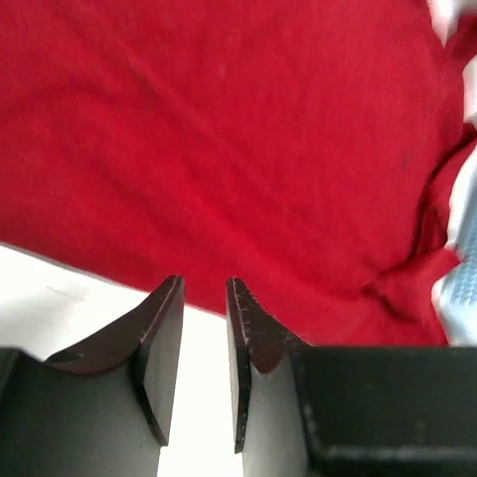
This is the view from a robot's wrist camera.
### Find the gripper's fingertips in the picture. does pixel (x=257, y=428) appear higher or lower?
Pixel (x=257, y=428) is lower in the picture.

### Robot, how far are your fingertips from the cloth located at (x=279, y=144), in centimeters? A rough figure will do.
The gap between the jaw tips and the cloth located at (x=279, y=144) is about 15 cm.

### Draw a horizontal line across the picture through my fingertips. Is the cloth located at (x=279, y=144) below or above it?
In the picture, the cloth located at (x=279, y=144) is above the fingertips.

